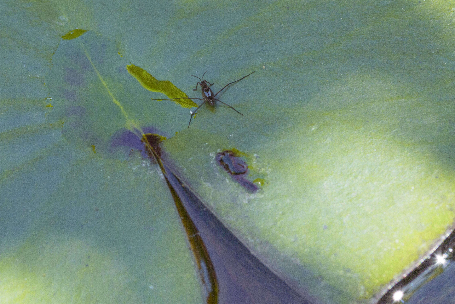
The water strider insect length? A rough figure will do. Tell me briefly.
=> From one end to the other, the water strider insect is roughly 2 cm.
What's the biggest dimension of the yellow leaf fragment at (160, 86)? A rough figure will do. Tell me briefly.
=> The object referred to as the yellow leaf fragment at (160, 86) is roughly 2 cm long.
At what distance from the camera does the yellow leaf fragment at (160, 86) appear? A rough figure will do. Tell me briefly.
=> The z-distance from the camera to the yellow leaf fragment at (160, 86) is 7 cm.
Let me know the depth of the water strider insect. A rough figure will do. Tell me briefly.
=> The camera is separated from the water strider insect by 7 cm.
